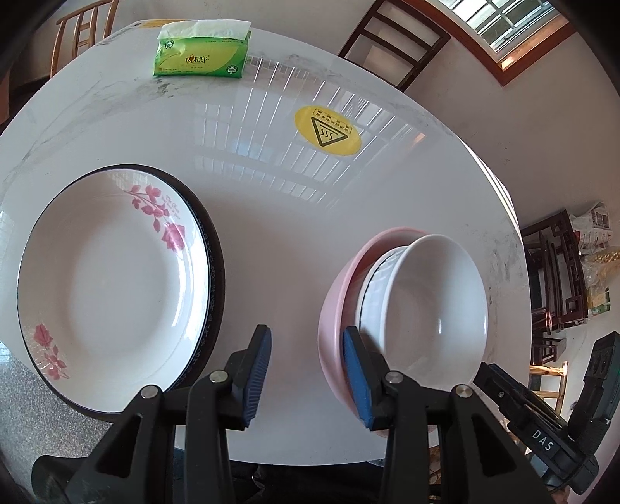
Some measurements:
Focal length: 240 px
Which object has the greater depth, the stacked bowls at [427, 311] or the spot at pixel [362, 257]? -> stacked bowls at [427, 311]
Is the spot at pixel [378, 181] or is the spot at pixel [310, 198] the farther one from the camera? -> spot at pixel [378, 181]
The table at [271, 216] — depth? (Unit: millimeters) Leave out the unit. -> 213
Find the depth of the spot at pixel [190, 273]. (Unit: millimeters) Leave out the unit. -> 144
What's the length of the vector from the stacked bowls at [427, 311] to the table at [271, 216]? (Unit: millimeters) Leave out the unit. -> 158
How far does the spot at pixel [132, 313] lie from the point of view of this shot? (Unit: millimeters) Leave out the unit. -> 139
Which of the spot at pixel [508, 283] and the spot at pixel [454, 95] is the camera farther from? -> spot at pixel [454, 95]
